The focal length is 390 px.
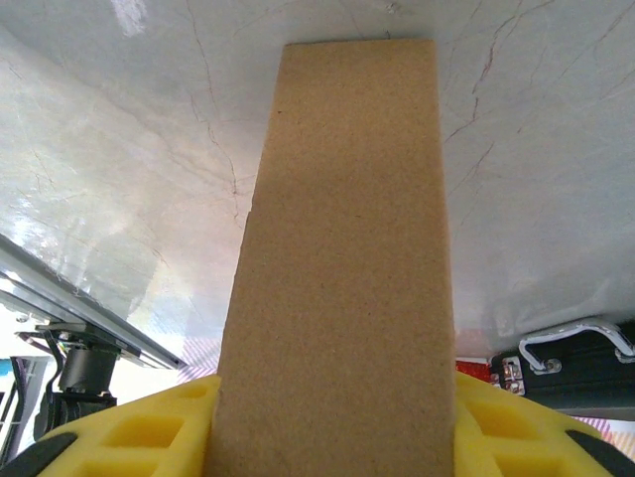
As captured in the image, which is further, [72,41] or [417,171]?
[72,41]

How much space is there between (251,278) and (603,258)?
8.92 inches

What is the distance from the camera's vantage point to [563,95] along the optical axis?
118mm

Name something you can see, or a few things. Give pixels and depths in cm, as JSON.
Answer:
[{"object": "cardboard panel", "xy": [342, 269], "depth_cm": 7.9}]

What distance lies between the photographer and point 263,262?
3.24 inches

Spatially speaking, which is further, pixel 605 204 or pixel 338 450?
pixel 605 204

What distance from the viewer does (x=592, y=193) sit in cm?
16.3

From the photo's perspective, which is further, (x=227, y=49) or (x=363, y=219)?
(x=227, y=49)

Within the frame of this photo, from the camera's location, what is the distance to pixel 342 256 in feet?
0.26

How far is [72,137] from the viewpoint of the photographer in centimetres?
14.9

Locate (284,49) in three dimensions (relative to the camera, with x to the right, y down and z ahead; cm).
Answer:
(-0.8, -5.2, 10.6)

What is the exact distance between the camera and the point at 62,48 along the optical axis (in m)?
0.11

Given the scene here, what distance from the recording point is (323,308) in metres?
0.08

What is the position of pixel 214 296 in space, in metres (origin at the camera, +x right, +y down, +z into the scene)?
(-0.082, 0.048, 0.328)

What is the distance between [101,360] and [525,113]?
1.857 feet

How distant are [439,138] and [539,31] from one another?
4.4cm

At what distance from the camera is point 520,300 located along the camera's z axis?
0.966ft

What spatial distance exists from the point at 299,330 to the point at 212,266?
0.661 ft
